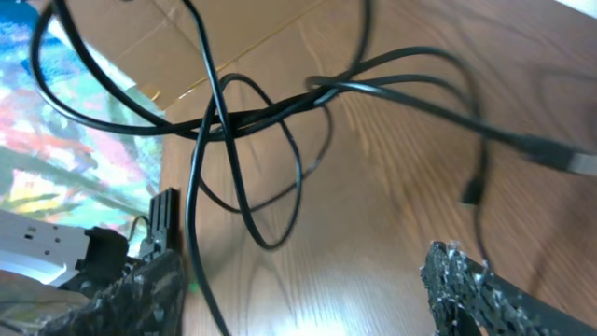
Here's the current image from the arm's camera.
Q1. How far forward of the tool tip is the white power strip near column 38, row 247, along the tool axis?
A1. 21.4 centimetres or so.

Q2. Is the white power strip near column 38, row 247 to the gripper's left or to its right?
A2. Should be left.

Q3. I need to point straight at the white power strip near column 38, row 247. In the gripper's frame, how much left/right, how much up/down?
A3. It's 31.1 centimetres left and 16.8 centimetres down in the gripper's frame.

